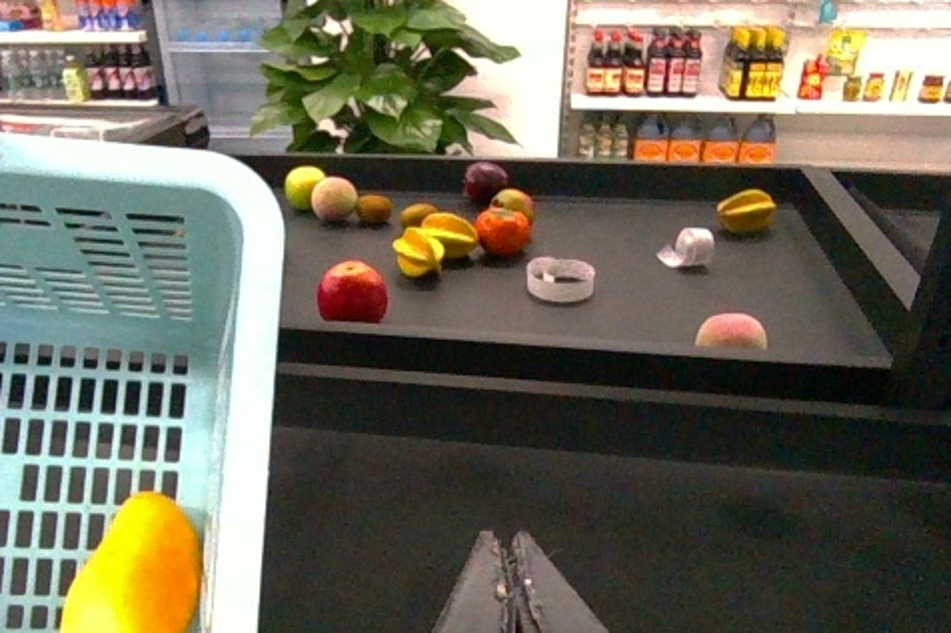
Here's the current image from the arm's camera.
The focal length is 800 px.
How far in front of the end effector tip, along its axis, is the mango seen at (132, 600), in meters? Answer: I'd say 0.210 meters.
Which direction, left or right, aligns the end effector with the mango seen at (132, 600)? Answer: Left.
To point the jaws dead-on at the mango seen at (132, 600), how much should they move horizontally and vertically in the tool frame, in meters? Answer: Move the gripper 0.153 meters left and 0.227 meters down.
